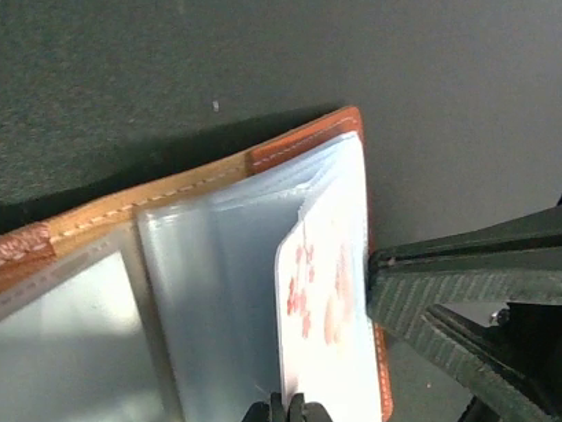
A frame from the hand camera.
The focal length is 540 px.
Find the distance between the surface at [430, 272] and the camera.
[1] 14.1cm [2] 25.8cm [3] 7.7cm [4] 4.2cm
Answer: 1
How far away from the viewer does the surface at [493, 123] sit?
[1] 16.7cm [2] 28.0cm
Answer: 2
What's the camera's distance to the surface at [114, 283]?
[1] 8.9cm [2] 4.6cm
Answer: 1
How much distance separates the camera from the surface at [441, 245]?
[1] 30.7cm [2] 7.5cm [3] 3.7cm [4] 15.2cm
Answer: 4
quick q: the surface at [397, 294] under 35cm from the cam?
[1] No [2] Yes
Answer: 2
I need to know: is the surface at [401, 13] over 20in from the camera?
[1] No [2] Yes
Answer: 1
